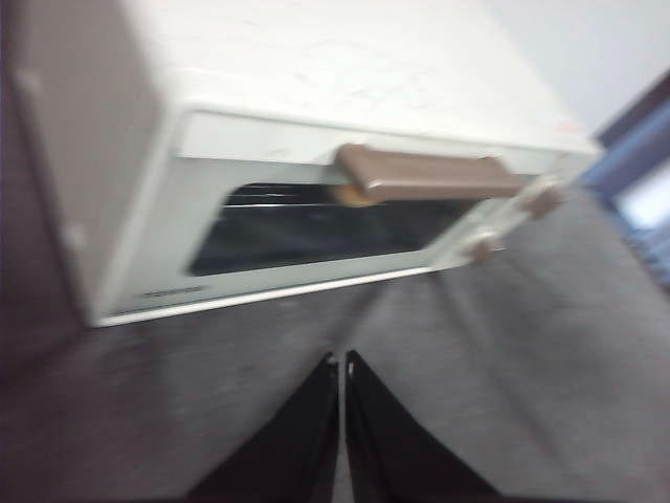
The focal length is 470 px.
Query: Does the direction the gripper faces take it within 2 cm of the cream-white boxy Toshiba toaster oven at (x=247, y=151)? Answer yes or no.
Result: no
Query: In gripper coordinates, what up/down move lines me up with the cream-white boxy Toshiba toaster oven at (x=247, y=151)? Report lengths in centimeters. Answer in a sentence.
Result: It's 4.2 cm up.
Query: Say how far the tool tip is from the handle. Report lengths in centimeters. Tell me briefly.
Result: 10.7 cm away.
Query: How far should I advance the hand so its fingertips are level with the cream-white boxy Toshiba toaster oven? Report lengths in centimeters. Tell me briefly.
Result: Close to 8.4 cm.
